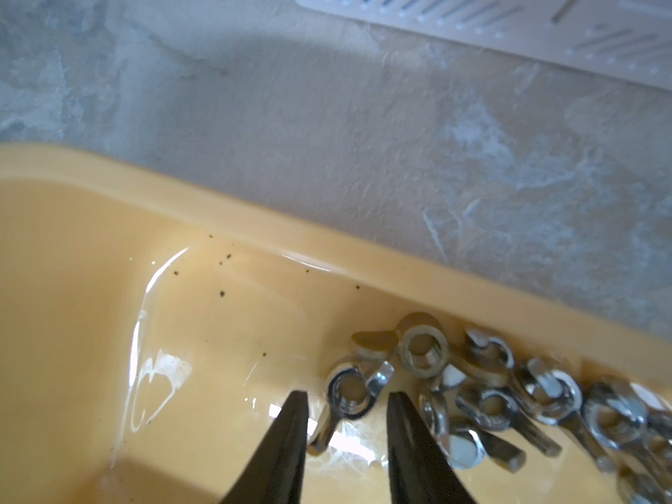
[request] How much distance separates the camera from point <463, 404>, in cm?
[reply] Estimated at 9.9 centimetres.
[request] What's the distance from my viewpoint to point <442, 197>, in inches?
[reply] Point <442, 197> sits about 4.0 inches away.
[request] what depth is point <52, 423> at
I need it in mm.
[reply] Approximately 104 millimetres.
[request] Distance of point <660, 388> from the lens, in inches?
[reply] About 3.6 inches.
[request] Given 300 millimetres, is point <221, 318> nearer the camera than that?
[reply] Yes.
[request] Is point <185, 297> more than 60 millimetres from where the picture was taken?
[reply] Yes.
